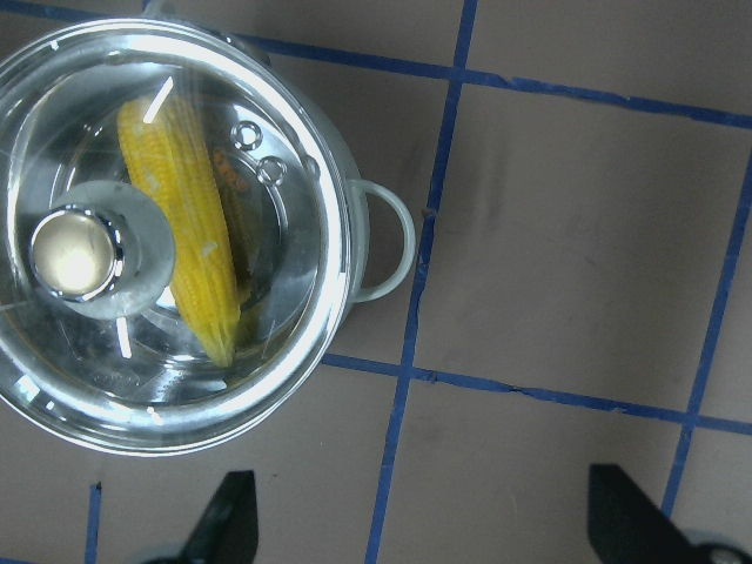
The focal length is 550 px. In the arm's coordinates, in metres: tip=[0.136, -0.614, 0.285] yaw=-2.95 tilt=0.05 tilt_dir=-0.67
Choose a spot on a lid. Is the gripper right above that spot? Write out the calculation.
Lid: pixel (194, 340)
Spot straight below the gripper: (406, 327)
Offset right in the picture ~ -0.151 m
Offset up in the picture ~ 0.004 m
Picture right, in the arm's axes = (cos(yaw), sin(yaw)) = (cos(-2.95), sin(-2.95)) = (-0.982, -0.190)
Picture up, in the arm's axes = (-sin(yaw), cos(yaw)) = (0.190, -0.982)
Move = offset right * picture right + offset up * picture up = -0.151 * (-0.982, -0.190) + 0.004 * (0.190, -0.982) = (0.149, 0.025) m
Target = tip + move = (0.136, -0.614) + (0.149, 0.025) = (0.285, -0.589) m
Distance to move = sqrt(0.149**2 + 0.025**2) = 0.151 m
Lined up (within 0.02 m)? 0.151 >= 0.02, so no
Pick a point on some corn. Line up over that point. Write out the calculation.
Corn: pixel (166, 153)
Spot straight below the gripper: (406, 327)
Offset right in the picture ~ -0.148 m
Offset up in the picture ~ 0.129 m
Picture right, in the arm's axes = (cos(yaw), sin(yaw)) = (cos(-2.95), sin(-2.95)) = (-0.982, -0.190)
Picture up, in the arm's axes = (-sin(yaw), cos(yaw)) = (0.190, -0.982)
Move = offset right * picture right + offset up * picture up = -0.148 * (-0.982, -0.190) + 0.129 * (0.190, -0.982) = (0.170, -0.099) m
Target = tip + move = (0.136, -0.614) + (0.170, -0.099) = (0.306, -0.713) m
Distance to move = sqrt(0.170**2 + (-0.099)**2) = 0.197 m
Lined up before the move (within 0.02 m)? 0.197 >= 0.02, so no
